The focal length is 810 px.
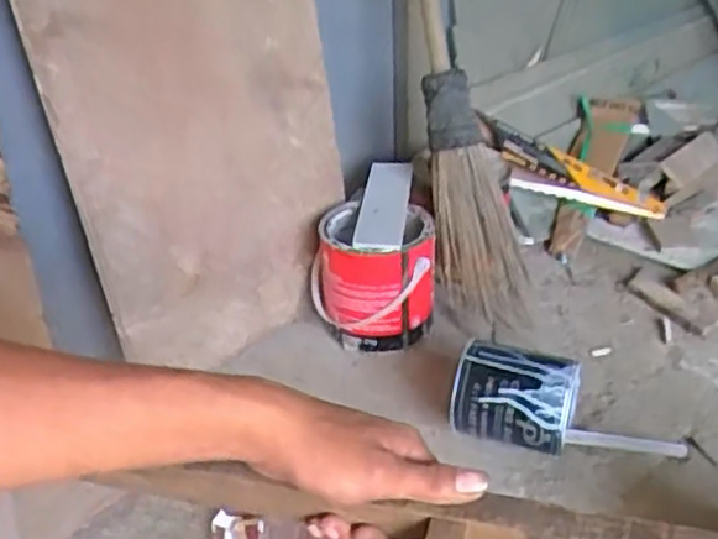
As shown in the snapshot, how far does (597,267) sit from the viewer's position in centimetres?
125.5

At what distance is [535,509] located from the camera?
42.9 centimetres

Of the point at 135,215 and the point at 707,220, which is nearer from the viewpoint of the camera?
the point at 135,215

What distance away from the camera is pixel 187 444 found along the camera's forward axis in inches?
16.32

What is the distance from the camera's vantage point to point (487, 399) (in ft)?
2.874

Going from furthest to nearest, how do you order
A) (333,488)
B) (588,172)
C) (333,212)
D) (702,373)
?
(588,172) → (333,212) → (702,373) → (333,488)

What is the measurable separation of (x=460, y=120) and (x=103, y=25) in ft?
1.558

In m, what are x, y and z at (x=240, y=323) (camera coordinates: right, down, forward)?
(-0.156, 0.071, 1.068)

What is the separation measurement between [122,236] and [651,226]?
879mm

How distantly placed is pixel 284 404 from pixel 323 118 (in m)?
0.755

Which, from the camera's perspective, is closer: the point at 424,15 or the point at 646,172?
the point at 424,15

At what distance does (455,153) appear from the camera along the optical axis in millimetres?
1033

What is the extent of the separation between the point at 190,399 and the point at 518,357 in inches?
21.52

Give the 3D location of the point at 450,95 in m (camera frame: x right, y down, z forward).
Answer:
(0.122, -0.232, 1.080)

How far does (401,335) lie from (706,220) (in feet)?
2.148

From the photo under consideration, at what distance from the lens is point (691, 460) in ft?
2.911

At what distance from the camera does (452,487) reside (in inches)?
17.06

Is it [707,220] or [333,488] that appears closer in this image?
[333,488]

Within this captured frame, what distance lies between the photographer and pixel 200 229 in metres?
1.027

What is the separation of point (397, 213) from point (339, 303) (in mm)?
144

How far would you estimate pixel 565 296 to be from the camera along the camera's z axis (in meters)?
1.184

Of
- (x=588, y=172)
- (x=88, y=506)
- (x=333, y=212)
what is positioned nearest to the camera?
(x=88, y=506)

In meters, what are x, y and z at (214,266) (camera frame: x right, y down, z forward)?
(-0.186, -0.004, 1.050)
